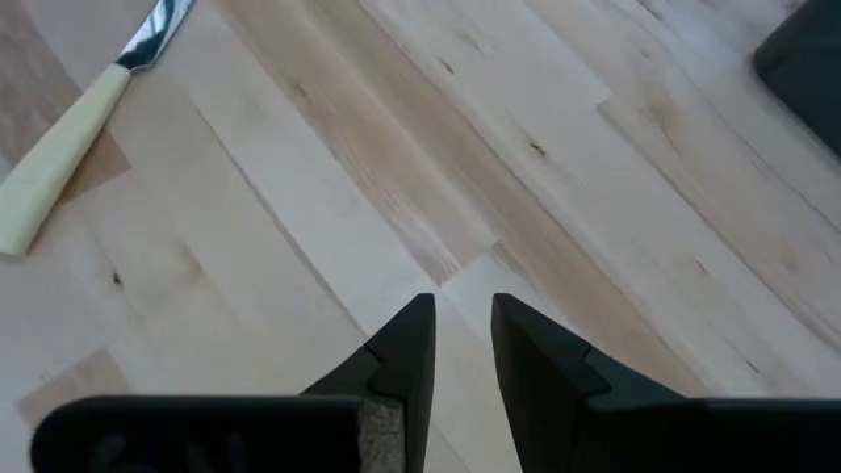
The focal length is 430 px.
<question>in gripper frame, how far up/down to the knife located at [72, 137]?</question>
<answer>0.028 meters up</answer>
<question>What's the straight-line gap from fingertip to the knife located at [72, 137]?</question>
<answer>0.228 meters</answer>
